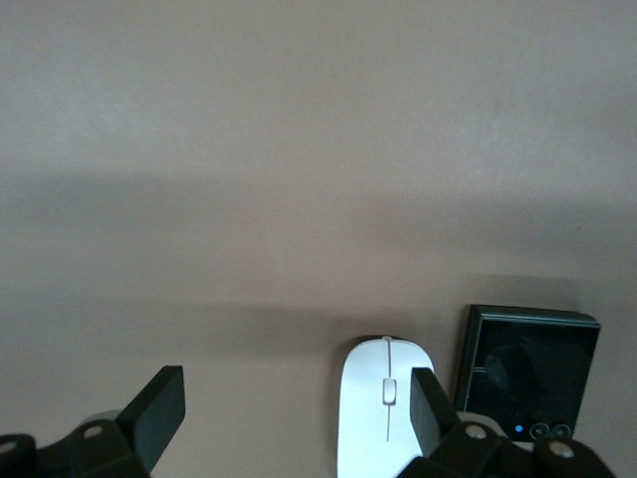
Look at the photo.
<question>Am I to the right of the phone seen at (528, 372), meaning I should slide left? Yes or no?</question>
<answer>no</answer>
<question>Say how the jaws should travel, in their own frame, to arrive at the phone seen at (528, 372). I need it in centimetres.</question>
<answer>13.4 right, 2.1 down, 6.4 forward</answer>
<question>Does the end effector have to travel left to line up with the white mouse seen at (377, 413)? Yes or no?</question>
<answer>no</answer>
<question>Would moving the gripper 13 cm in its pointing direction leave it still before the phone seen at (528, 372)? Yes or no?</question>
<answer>no</answer>
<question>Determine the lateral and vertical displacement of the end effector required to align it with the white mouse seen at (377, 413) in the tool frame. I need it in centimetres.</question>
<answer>4.3 right, 4.2 down</answer>
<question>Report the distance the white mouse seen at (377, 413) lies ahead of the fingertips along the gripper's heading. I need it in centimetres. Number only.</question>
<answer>5.5</answer>
